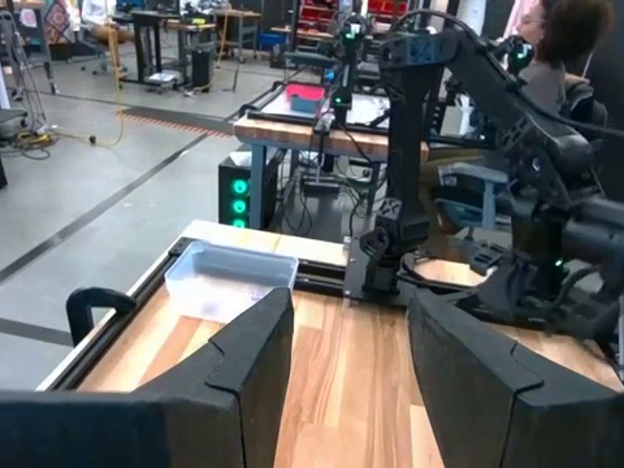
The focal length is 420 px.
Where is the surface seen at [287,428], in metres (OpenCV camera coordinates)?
(-0.028, 0.228, 0.491)

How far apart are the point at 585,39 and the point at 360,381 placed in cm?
153.7

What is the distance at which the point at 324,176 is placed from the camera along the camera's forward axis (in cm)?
270.0

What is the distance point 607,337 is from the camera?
66.8 cm

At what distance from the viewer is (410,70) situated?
0.57 meters

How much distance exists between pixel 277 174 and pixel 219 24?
4.52 m

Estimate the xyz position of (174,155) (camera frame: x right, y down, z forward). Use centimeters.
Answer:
(-122.0, -69.9, 376.3)

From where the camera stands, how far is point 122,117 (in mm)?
4598

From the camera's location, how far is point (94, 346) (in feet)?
1.82

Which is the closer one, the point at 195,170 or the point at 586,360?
the point at 586,360

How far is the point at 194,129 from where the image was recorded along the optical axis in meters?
4.46

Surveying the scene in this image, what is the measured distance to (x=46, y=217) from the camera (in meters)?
2.62

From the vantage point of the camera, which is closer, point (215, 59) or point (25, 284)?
point (25, 284)

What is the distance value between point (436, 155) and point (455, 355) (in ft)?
5.55

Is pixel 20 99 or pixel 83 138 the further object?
pixel 20 99

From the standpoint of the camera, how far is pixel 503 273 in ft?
1.68

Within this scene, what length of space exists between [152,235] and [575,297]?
2.43m
